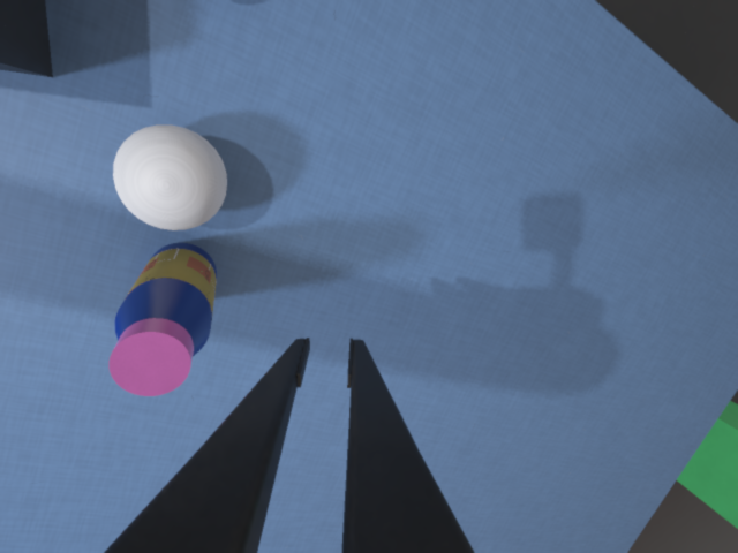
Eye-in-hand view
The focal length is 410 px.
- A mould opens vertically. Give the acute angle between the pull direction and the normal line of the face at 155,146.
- Approx. 41 degrees
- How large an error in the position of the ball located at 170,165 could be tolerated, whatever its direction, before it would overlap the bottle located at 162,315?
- Approx. 0.6 inches
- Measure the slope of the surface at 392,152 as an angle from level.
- Approx. 0 degrees
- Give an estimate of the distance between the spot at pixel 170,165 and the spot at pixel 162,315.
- Approx. 3.0 inches
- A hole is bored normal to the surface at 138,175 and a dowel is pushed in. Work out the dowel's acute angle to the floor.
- Approx. 64 degrees
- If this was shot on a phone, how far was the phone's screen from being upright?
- Approx. 64 degrees
